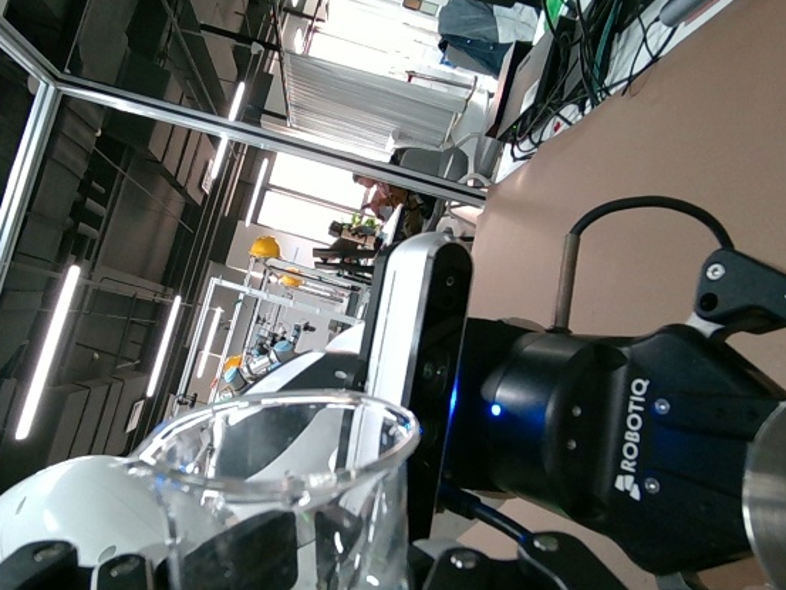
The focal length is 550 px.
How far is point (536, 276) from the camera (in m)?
0.931
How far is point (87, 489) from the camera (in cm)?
43.3
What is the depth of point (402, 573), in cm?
10.8
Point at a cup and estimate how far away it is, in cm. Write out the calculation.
Location: (279, 488)
Edges: (165, 519), (405, 515)
Span in the image = sqrt((405 - 165)^2 + (519 - 515)^2) = 240 px
Actual span ≈ 4.5 cm
Distance = focal length * actual span / span in the image = 550 * 4.5 / 240 = 10.3 cm
